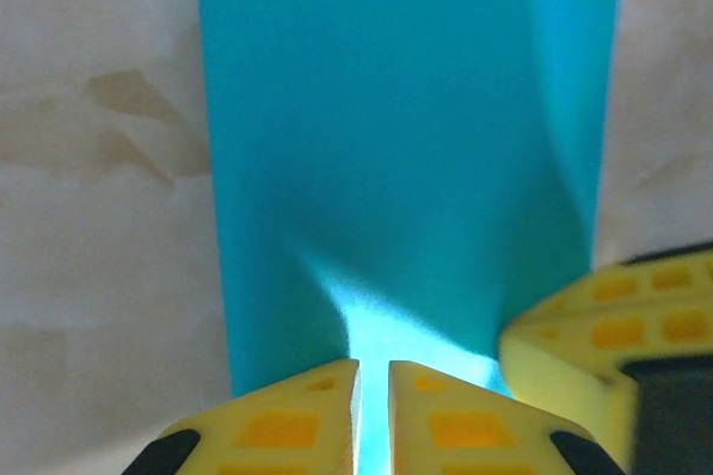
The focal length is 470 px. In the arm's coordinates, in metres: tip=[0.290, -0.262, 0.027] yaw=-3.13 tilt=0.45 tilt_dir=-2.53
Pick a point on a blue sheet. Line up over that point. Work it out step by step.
Blue sheet: at (406, 71)
Spot straight below the gripper: (354, 354)
Gap right in the image ≈ 0.011 m
Gap up in the image ≈ 0.061 m
Image right, in the arm's axes = (cos(yaw), sin(yaw)) = (cos(-3.13), sin(-3.13)) = (-1.000, -0.012)
Image up, in the arm's axes = (-sin(yaw), cos(yaw)) = (0.012, -1.000)
Move = gap right * image right + gap up * image up = 0.011 * (-1.000, -0.012) + 0.061 * (0.012, -1.000) = (-0.010, -0.061) m
Goal = tip + move = (0.290, -0.262) + (-0.010, -0.061) = (0.280, -0.323) m
Distance to move = sqrt((-0.010)^2 + (-0.061)^2) = 0.062 m
Lined up before moving (within 0.02 m)? 0.062 >= 0.02, so no
